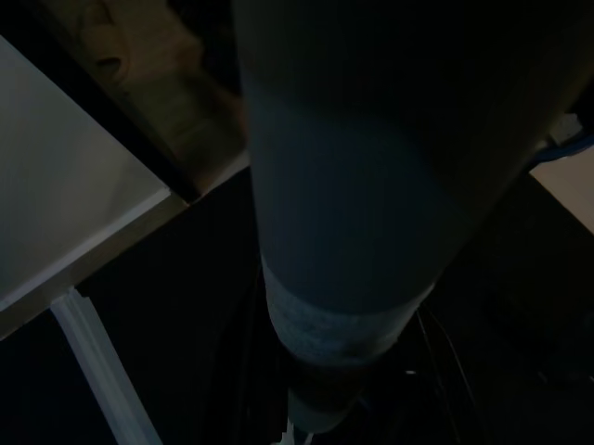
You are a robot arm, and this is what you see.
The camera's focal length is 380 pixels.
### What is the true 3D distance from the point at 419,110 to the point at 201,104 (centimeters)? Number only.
77.4

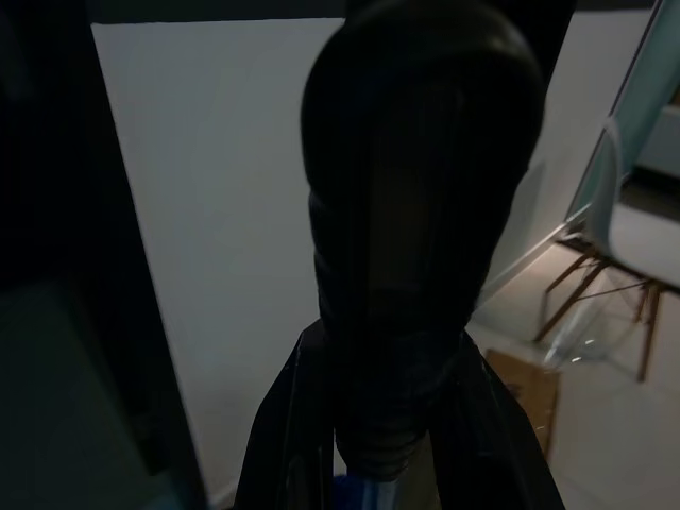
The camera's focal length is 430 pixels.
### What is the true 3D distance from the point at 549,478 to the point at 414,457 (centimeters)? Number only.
2.8

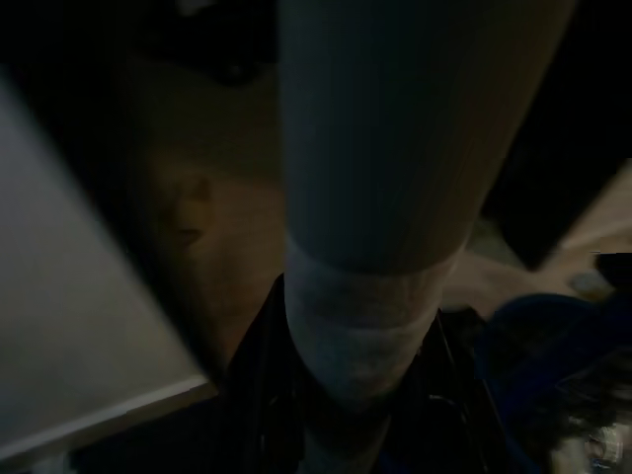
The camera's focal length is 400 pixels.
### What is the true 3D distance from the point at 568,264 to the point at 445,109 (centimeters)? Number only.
103.5

